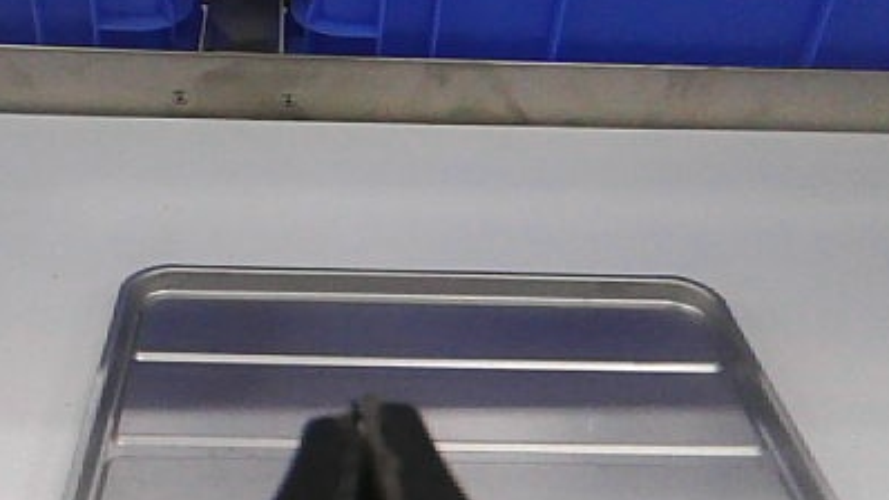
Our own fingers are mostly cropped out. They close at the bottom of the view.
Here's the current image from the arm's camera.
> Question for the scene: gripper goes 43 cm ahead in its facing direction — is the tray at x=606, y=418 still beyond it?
no
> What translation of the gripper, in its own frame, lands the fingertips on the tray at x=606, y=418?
right: 8.7 cm; down: 13.9 cm; forward: 23.8 cm
